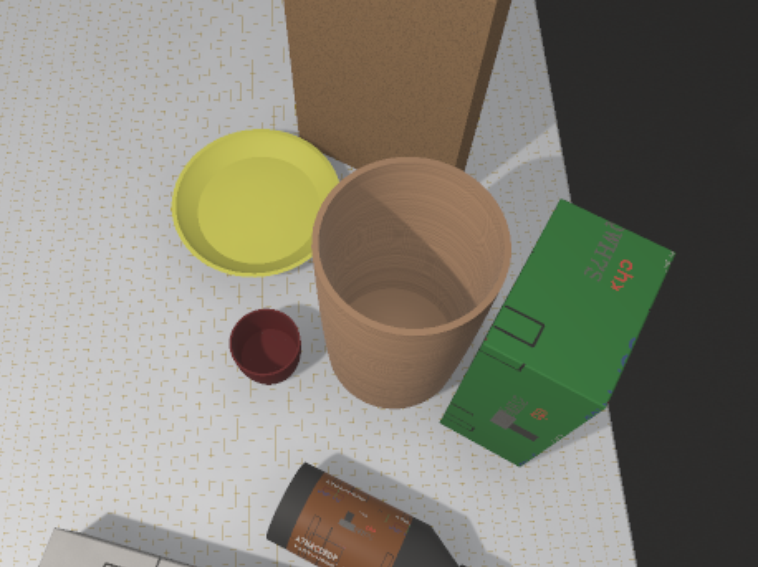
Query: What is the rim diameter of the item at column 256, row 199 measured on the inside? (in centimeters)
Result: 12.9 centimetres
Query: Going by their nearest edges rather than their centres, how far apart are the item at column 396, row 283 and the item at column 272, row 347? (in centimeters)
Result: 1.8 centimetres
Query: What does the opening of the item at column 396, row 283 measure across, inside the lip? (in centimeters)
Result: 9.9 centimetres
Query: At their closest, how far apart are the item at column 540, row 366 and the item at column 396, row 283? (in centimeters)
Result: 0.5 centimetres
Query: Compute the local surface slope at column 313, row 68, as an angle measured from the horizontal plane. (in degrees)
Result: 90 degrees
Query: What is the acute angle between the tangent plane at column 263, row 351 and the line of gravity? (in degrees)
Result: 90 degrees
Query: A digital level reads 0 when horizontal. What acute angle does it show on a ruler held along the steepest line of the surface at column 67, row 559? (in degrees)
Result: 0 degrees
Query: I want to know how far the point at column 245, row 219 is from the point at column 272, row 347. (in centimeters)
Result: 11.3 centimetres
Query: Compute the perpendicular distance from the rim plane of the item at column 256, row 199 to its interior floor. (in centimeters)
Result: 1.4 centimetres
